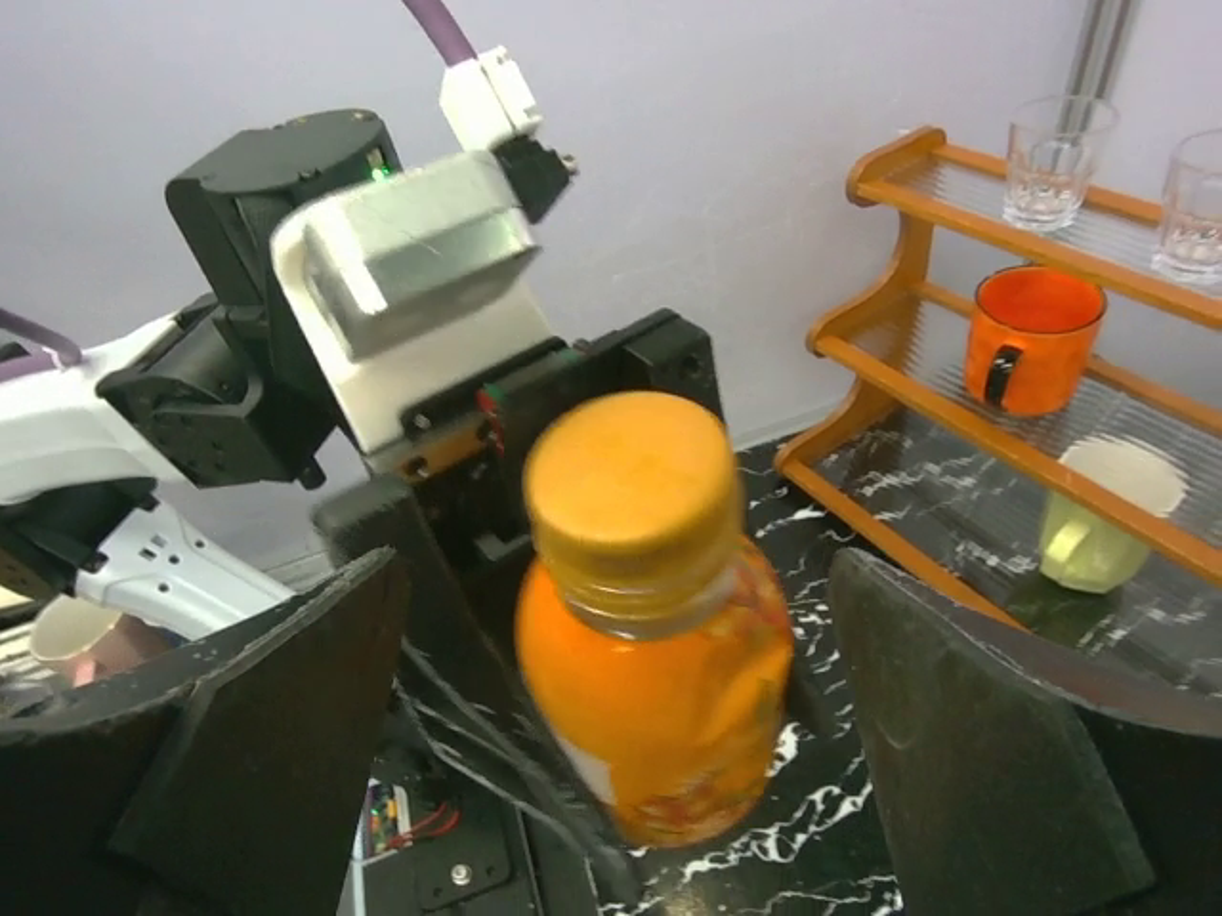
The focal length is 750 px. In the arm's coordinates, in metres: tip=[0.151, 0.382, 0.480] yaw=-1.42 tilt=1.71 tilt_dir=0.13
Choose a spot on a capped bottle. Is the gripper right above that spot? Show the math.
Capped bottle: at (659, 708)
Where the gripper would land: (609, 563)
Error right in the picture ≈ 0.006 m
Error up in the picture ≈ -0.017 m
Picture right, in the arm's axes = (cos(yaw), sin(yaw)) = (cos(-1.42), sin(-1.42)) = (0.150, -0.989)
Picture up, in the arm's axes = (-sin(yaw), cos(yaw)) = (0.989, 0.150)
Move = error right · picture right + error up · picture up = 0.006 · (0.150, -0.989) + (-0.017) · (0.989, 0.150) = (-0.016, -0.008) m
Target = tip + move = (0.151, 0.382) + (-0.016, -0.008) = (0.135, 0.374) m
Distance to move = √((-0.016)² + (-0.008)²) = 0.018 m
Lined up (within 0.02 m)? 0.018 < 0.02, so yes
